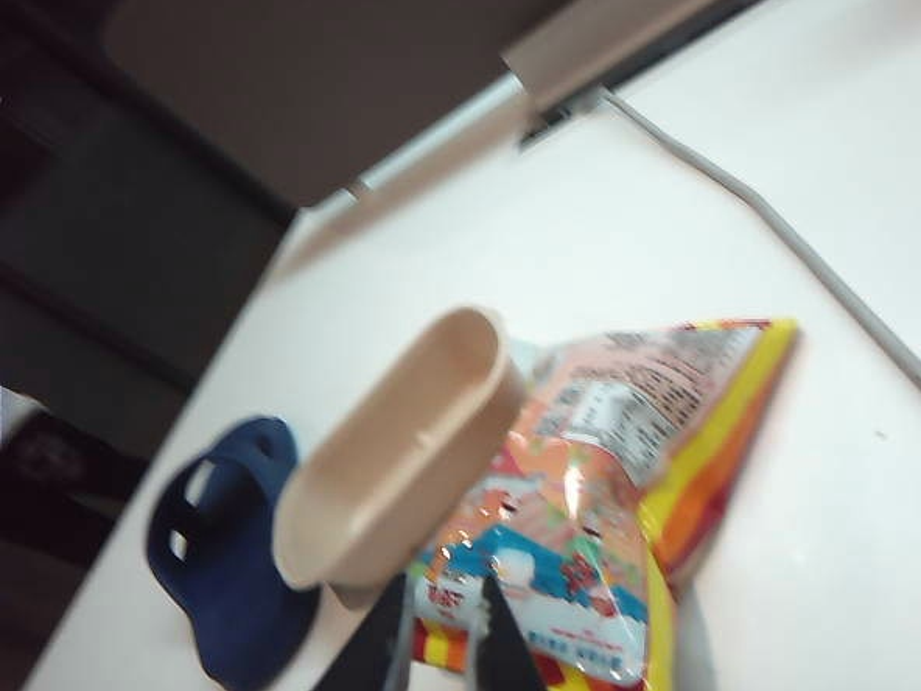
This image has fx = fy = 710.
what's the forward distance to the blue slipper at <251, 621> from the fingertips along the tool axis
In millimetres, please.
212 mm.

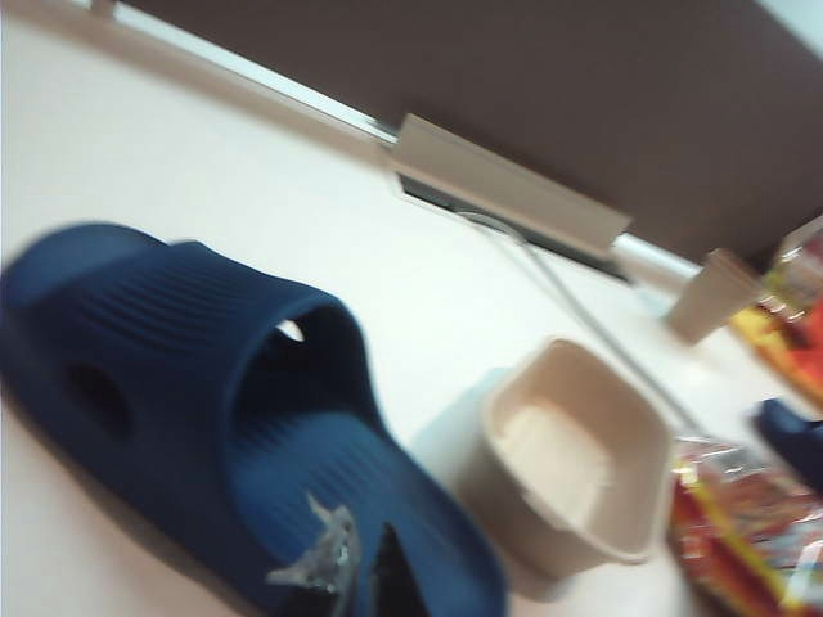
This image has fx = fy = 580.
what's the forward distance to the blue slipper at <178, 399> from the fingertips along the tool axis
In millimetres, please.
97 mm.

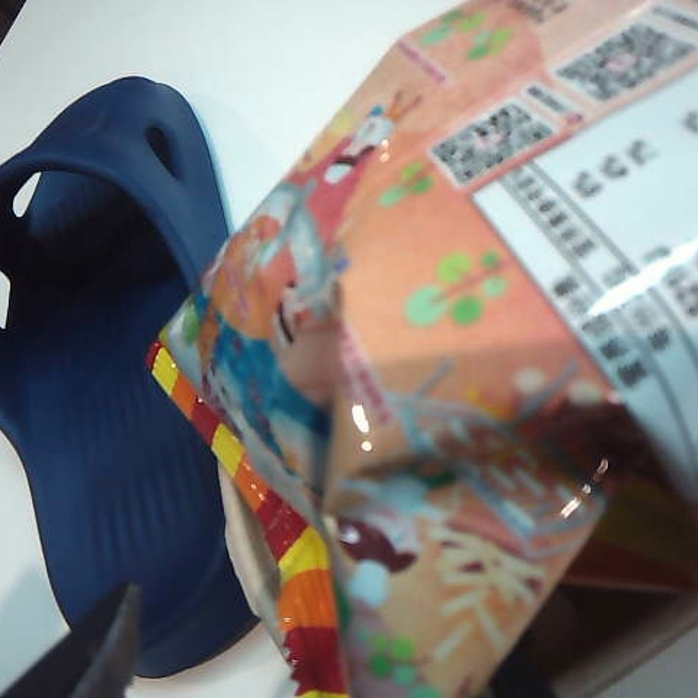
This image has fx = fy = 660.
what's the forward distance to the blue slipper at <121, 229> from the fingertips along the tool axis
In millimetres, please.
205 mm.

